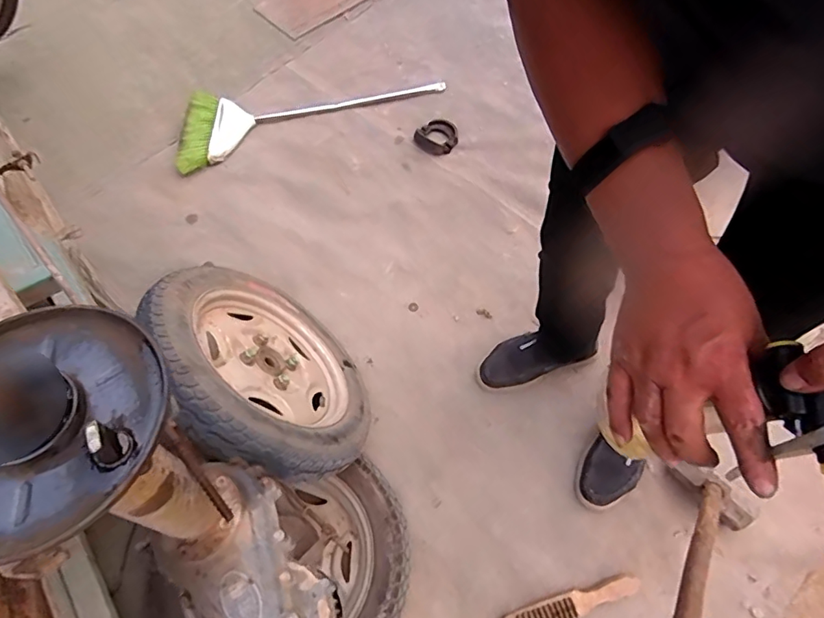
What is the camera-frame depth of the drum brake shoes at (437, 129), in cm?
136.9
